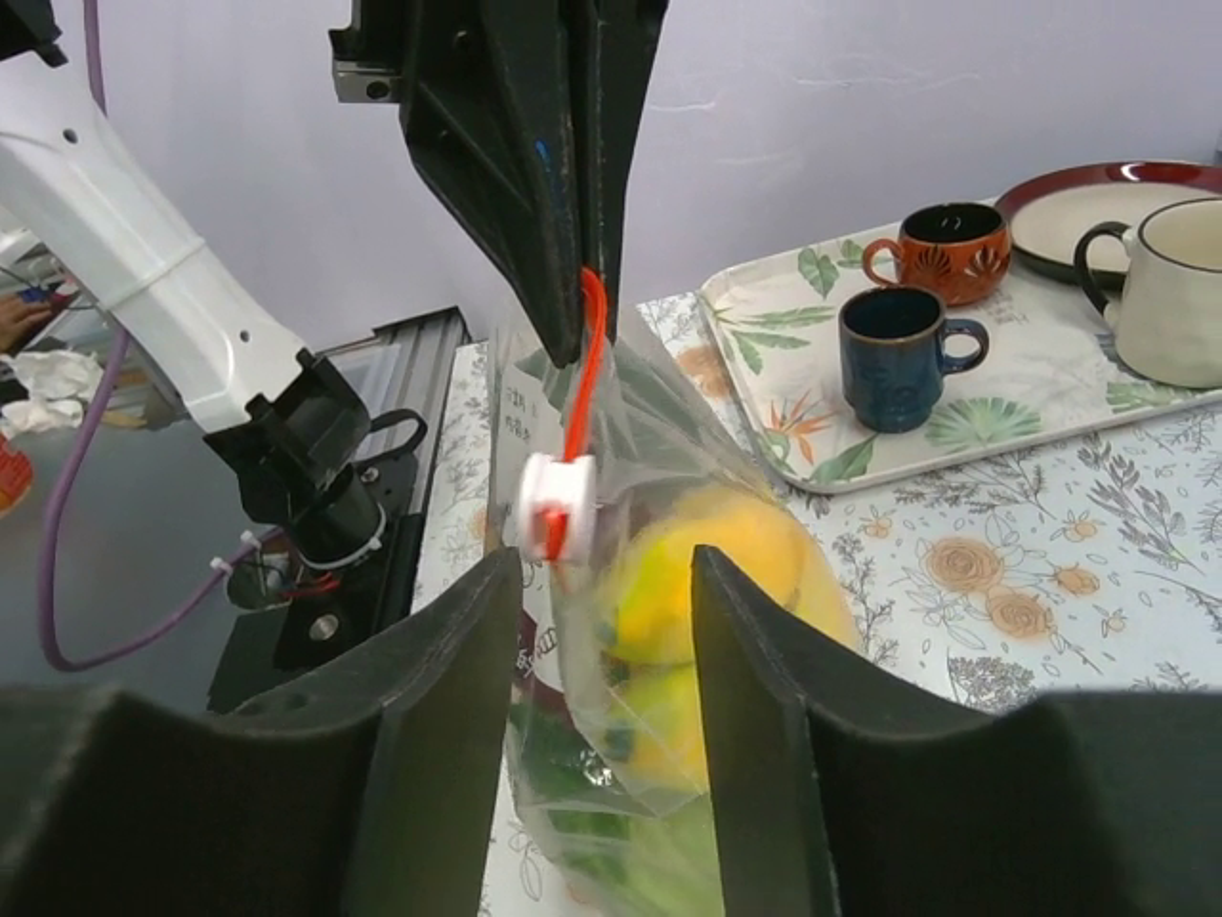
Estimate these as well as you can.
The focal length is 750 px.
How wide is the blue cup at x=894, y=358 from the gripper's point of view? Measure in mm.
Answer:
Approx. 83 mm
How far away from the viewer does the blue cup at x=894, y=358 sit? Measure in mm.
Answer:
Approx. 452 mm
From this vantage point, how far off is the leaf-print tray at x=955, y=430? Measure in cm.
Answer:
Approx. 48.9 cm
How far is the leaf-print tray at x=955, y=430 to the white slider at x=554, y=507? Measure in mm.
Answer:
Approx. 405 mm
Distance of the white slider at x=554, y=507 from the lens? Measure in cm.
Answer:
Approx. 16.2 cm
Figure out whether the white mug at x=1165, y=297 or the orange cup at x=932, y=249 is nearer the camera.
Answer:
The white mug
